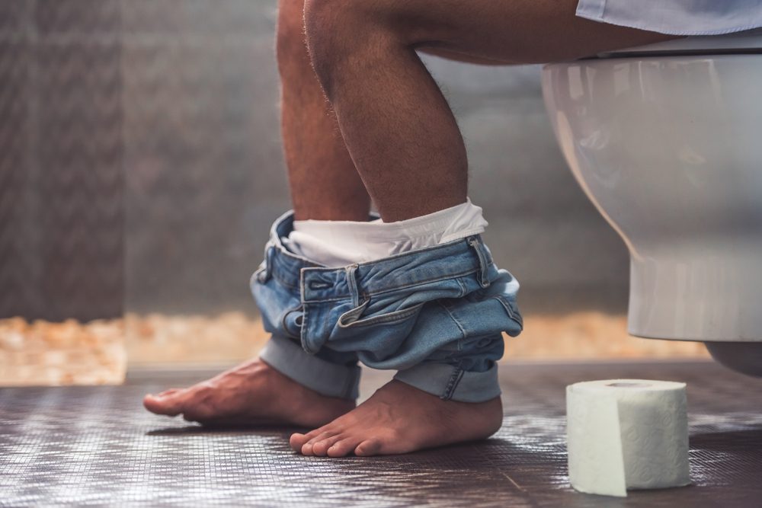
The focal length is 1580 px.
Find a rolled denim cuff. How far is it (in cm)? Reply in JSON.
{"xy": [453, 381], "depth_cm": 165.2}
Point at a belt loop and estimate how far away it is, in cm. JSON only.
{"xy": [481, 260], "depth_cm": 162.9}
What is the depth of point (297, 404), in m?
1.796
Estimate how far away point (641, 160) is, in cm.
165.8
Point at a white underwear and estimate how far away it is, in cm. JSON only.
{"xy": [380, 236], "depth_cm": 164.1}
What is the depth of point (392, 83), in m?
1.591
